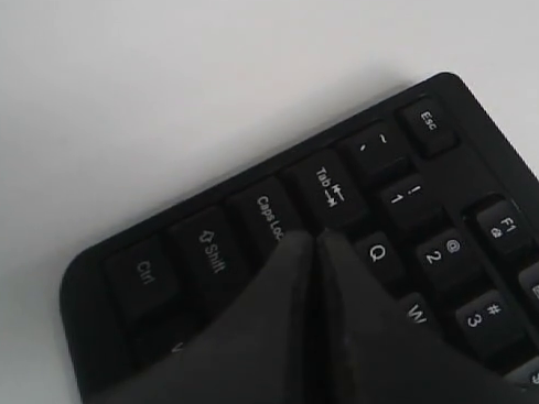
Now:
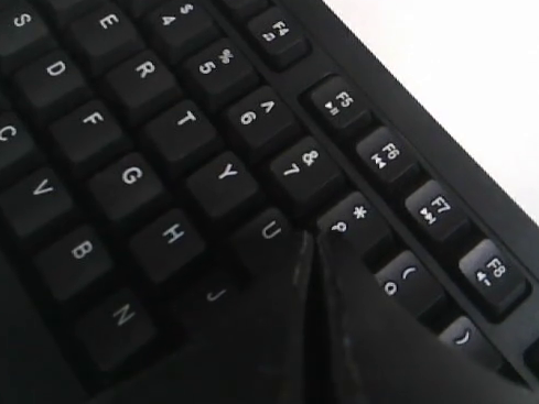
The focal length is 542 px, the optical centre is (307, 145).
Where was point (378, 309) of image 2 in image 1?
on the gripper
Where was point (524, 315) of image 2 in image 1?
out of view
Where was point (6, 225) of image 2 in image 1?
out of view
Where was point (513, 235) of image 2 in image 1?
out of view
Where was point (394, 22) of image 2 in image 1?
out of view
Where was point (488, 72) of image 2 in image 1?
out of view
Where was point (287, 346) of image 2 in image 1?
on the gripper
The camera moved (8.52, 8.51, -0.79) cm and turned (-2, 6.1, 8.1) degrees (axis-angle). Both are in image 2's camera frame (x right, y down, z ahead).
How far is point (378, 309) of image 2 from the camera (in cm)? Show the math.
Match in image 1: it moves with the camera, so can't triangulate
Estimated depth: about 8.1 cm
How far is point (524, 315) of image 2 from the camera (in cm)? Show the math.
Match in image 1: out of view, so can't triangulate
Estimated depth: about 12.8 cm
